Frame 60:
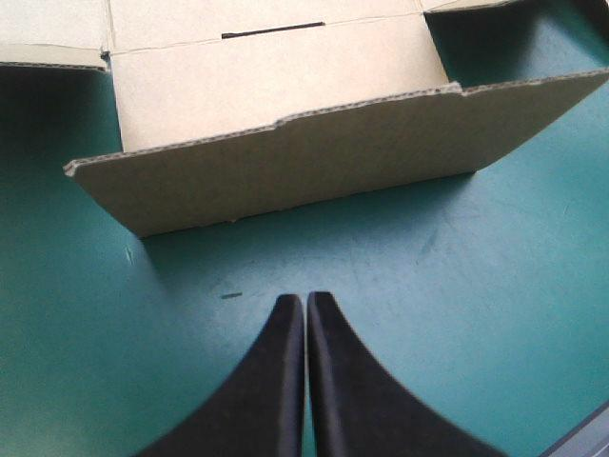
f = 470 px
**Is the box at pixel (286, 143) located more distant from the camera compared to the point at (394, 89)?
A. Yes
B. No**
B

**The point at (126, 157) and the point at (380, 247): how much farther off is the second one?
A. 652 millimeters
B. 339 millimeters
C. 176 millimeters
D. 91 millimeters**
D

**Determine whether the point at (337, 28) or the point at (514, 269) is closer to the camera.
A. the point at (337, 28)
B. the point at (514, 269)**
B

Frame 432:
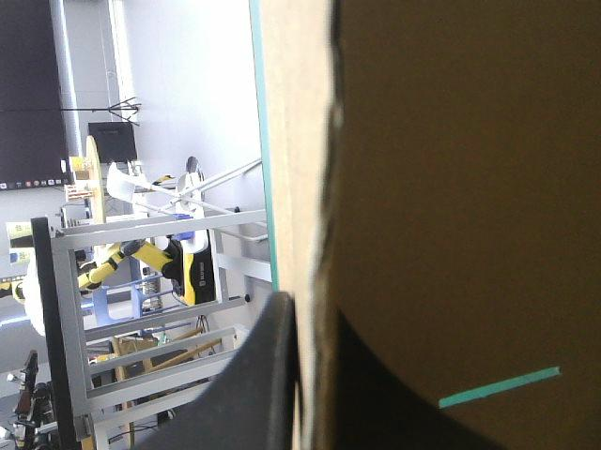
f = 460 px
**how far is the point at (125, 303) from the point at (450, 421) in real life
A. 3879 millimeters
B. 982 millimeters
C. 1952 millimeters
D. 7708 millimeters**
A

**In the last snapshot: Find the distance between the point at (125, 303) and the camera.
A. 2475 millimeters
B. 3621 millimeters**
B

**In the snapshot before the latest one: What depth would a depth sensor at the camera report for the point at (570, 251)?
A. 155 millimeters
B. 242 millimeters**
B

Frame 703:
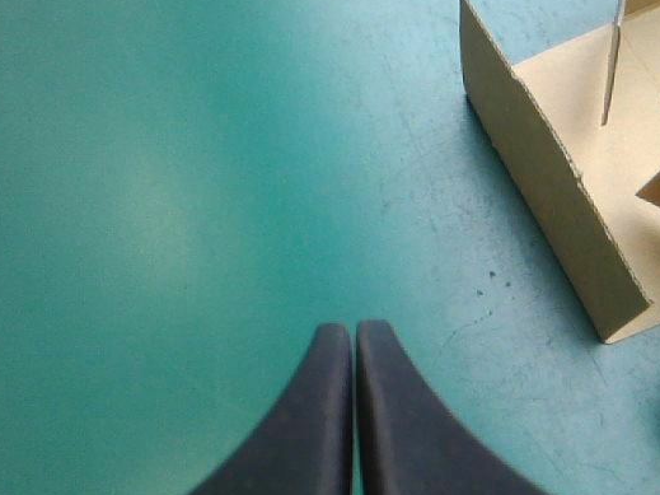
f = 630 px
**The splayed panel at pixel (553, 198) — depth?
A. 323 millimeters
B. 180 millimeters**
A

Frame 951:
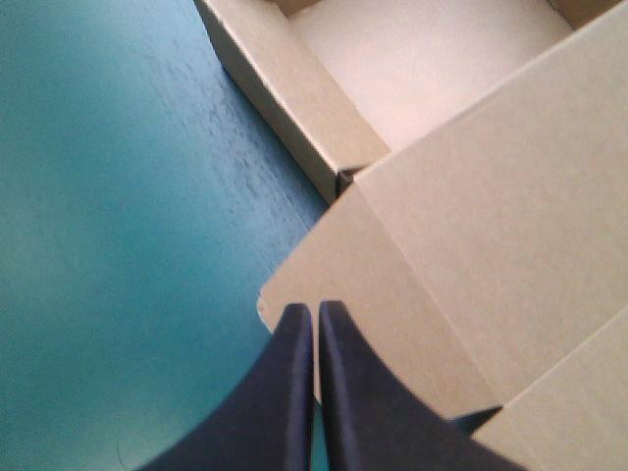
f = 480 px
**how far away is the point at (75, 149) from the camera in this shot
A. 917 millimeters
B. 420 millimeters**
B

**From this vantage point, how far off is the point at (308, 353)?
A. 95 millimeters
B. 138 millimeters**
A

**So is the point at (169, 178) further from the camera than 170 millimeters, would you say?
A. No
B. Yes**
B

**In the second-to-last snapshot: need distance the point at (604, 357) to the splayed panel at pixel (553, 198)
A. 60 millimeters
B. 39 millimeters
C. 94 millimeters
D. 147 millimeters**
C

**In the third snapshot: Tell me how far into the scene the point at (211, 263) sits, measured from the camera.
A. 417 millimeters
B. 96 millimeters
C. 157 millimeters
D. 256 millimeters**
A

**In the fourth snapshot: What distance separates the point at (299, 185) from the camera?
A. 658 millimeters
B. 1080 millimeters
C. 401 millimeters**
C

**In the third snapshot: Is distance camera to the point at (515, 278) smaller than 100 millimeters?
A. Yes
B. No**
B

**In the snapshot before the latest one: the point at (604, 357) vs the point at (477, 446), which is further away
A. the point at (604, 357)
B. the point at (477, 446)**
A

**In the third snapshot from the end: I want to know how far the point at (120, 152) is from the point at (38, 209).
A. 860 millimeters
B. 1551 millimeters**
A

